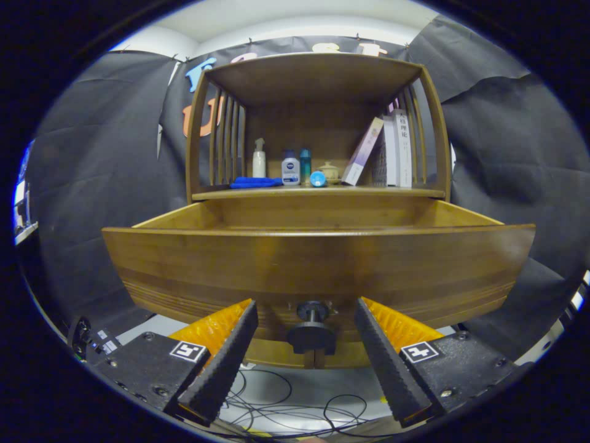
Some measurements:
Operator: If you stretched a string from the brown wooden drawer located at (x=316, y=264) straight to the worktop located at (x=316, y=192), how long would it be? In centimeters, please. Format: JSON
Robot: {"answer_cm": 22.7}
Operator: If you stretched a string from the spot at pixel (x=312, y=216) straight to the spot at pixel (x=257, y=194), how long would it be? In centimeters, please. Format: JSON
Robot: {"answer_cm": 13.2}
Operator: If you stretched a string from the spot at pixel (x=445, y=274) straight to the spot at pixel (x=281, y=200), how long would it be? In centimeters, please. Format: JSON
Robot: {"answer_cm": 34.7}
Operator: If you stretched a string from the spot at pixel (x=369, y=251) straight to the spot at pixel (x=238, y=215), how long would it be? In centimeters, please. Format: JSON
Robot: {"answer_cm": 37.0}
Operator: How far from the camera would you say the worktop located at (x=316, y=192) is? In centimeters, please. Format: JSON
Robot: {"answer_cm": 34.7}
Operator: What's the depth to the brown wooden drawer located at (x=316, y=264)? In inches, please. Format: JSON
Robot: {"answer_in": 5.6}
